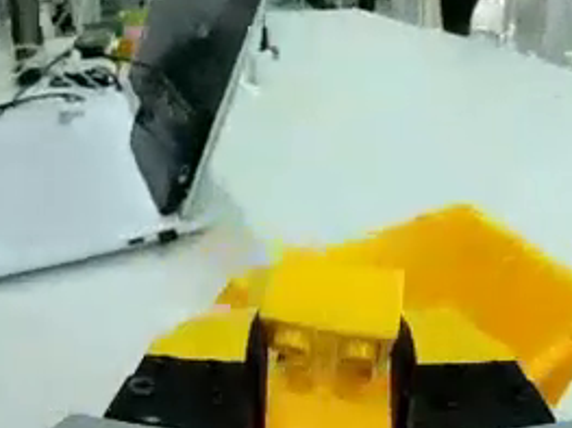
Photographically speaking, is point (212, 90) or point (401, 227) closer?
point (401, 227)

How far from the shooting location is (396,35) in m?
0.999

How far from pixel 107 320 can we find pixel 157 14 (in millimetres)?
406

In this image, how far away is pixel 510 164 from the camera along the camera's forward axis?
44.4 centimetres

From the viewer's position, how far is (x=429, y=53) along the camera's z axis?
0.851 meters

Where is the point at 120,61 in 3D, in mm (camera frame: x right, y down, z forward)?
(-306, -262, 765)

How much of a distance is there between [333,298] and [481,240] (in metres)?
0.152

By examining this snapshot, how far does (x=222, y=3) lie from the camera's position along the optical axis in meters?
0.350

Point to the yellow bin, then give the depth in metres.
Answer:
(503,279), 0.209 metres

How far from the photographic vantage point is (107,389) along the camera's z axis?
239 millimetres

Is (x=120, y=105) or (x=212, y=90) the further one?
(x=120, y=105)

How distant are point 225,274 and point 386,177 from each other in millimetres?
195

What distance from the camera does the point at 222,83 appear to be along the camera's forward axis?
1.052ft

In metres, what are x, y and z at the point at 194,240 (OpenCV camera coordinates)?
(-0.072, 0.022, 0.361)

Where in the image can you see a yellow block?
(327,392)

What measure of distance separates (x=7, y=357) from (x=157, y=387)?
23.5 cm

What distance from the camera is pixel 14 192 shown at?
1.295 ft

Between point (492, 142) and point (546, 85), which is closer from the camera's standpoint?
point (492, 142)

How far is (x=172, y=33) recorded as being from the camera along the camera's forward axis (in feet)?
1.471

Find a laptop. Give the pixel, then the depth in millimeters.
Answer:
(212, 64), 343 millimeters
